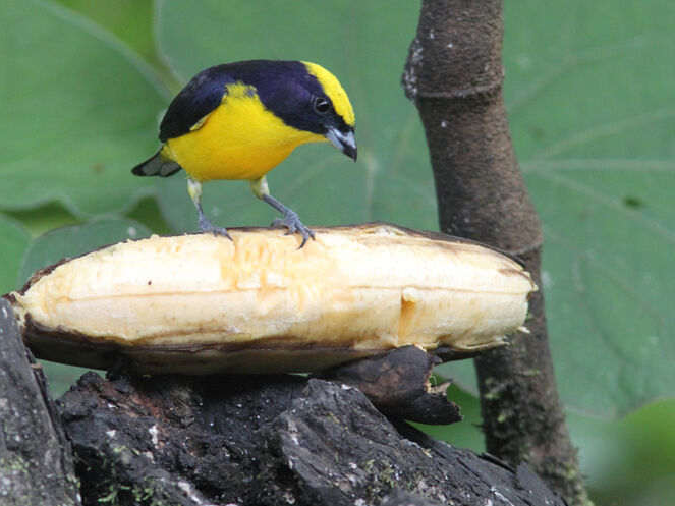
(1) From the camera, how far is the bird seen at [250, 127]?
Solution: Its depth is about 0.527 metres.
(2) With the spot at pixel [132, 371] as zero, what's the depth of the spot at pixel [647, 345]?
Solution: Depth difference is 0.234 metres.
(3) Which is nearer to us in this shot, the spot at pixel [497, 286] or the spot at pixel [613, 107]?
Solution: Pretty sure it's the spot at pixel [497, 286].
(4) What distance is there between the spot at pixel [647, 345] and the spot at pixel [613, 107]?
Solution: Just about 0.134 metres.
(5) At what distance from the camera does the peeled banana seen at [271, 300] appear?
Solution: Approximately 0.428 metres.
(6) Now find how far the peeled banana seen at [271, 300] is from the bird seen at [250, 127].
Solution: 0.120 metres
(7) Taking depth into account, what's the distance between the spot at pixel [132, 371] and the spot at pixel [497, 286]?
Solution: Roughly 0.127 metres in a straight line.
